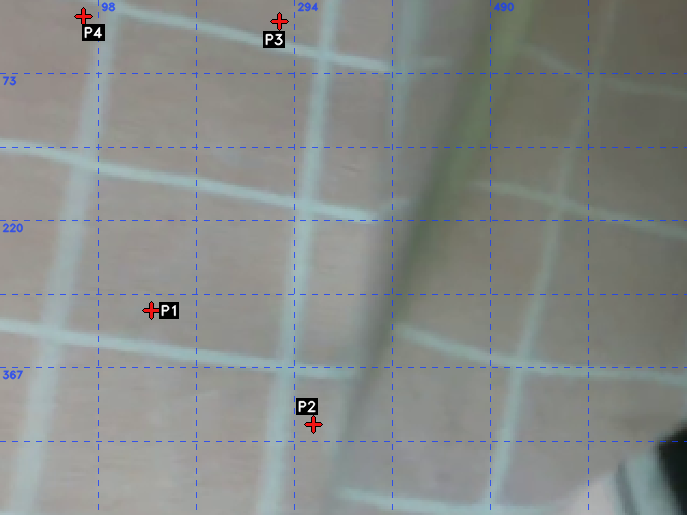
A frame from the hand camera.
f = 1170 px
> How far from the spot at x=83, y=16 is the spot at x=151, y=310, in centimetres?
7.2
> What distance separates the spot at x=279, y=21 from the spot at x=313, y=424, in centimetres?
9.9
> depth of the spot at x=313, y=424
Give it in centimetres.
25.8
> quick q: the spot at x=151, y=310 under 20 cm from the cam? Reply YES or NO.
NO
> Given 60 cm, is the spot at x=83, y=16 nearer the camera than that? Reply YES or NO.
YES
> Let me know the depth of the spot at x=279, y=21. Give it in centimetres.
29.1
